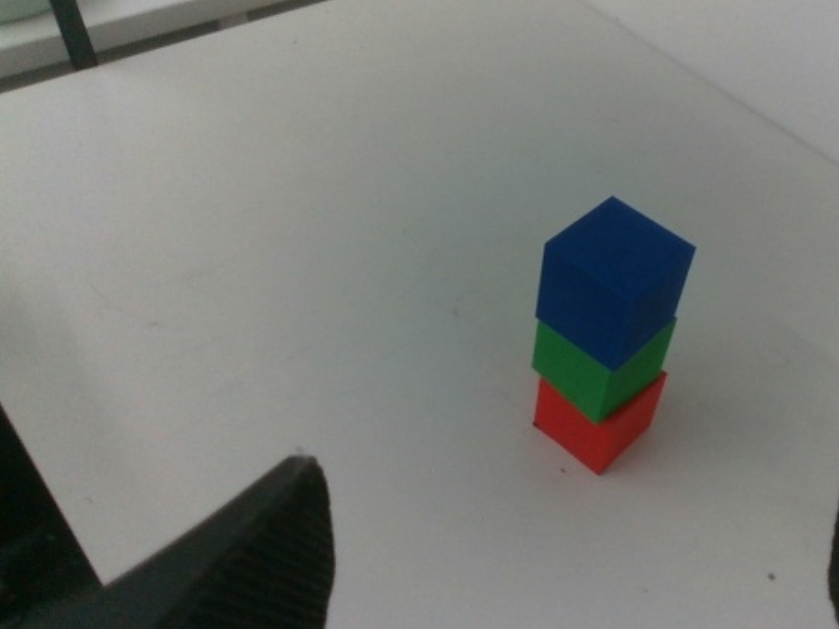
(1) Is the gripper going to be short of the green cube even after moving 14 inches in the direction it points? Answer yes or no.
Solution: No.
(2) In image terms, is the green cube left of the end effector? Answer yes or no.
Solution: No.
